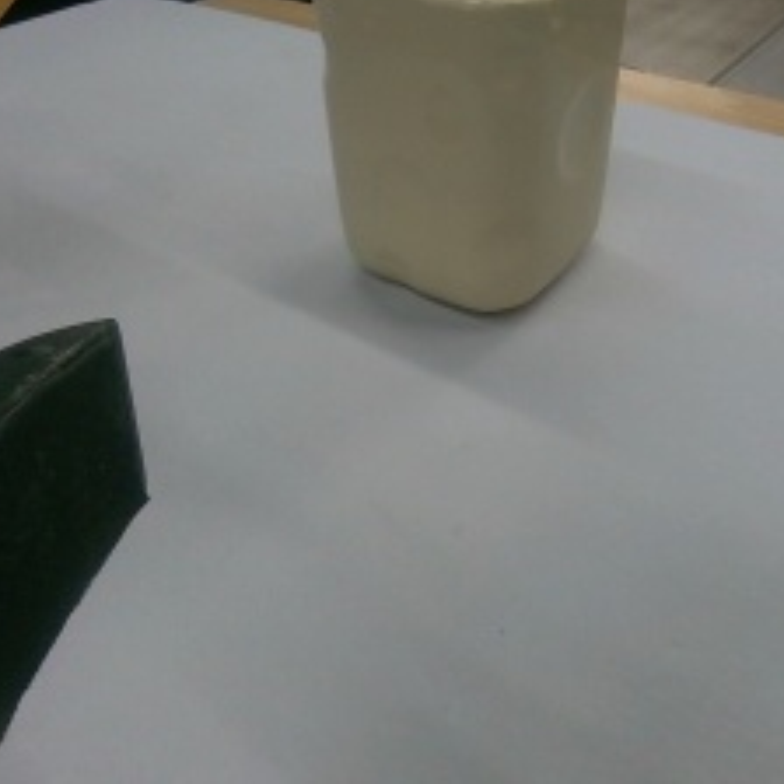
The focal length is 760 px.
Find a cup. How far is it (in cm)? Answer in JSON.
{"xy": [474, 117], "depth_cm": 21.9}
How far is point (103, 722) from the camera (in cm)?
16.7
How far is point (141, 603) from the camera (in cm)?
18.9
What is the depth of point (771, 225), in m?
0.319
